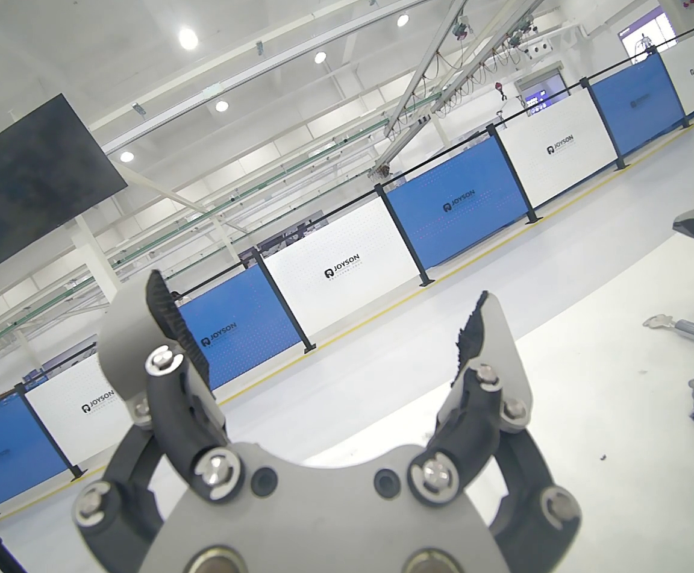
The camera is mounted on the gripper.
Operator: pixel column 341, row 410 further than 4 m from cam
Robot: No
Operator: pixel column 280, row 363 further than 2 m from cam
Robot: Yes
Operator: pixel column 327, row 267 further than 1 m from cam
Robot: Yes
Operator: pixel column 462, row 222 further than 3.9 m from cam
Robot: No
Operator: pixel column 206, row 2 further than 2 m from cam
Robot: Yes
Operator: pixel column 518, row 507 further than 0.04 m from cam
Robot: Yes
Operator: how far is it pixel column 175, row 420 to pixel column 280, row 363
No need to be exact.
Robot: ~2.9 m
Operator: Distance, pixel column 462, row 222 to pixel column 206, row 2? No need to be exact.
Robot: ~4.4 m
